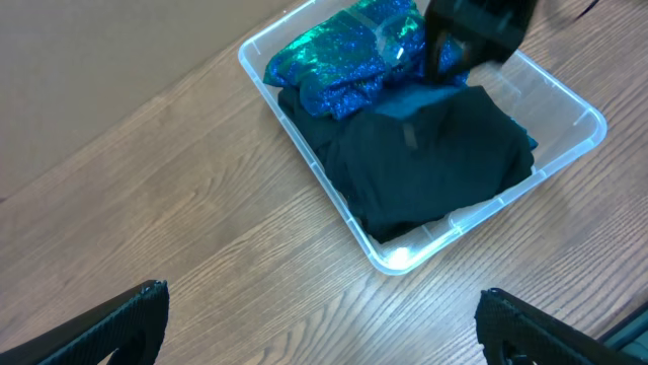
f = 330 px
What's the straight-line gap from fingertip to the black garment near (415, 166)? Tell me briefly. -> Roughly 278 mm.
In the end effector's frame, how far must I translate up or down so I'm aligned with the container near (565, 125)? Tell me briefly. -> Go 29 mm down.
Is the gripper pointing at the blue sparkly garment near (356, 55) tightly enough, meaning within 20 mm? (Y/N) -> N
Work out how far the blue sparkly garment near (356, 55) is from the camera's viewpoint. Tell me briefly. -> 404 mm from the camera.
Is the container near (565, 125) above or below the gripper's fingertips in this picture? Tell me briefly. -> The container near (565, 125) appears above the gripper's fingertips in the picture.
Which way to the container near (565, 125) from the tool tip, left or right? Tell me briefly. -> Right, no doubt.
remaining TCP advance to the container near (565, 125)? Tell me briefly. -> Approximately 285 mm.
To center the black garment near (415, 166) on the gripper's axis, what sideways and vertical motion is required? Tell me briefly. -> Go 96 mm right and 66 mm down.
